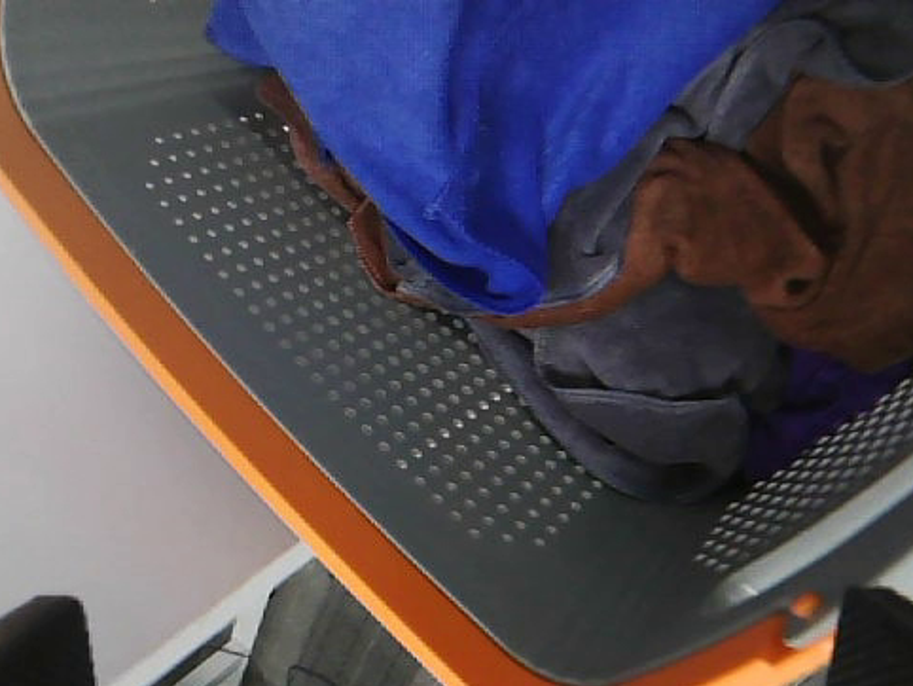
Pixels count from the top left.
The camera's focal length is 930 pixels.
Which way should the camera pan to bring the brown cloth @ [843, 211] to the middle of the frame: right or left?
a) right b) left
a)
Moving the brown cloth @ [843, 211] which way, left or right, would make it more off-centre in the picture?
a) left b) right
b)
